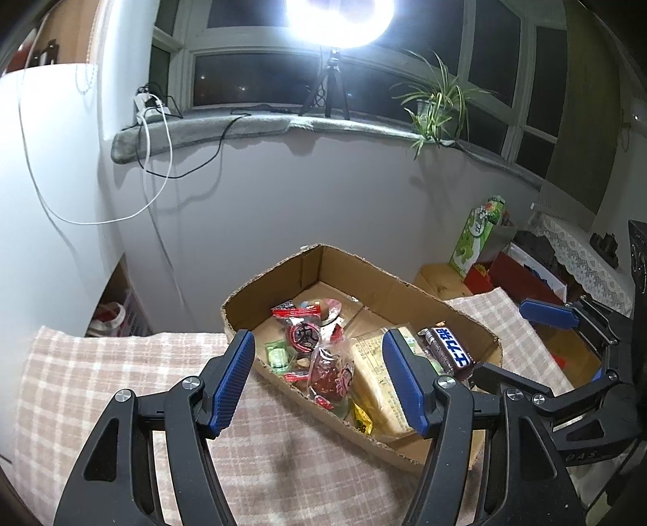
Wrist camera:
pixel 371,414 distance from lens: 0.183 m
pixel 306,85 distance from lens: 1.009 m
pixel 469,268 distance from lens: 0.773 m
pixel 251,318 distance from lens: 0.255 m
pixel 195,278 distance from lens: 0.643 m
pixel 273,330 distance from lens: 0.267 m
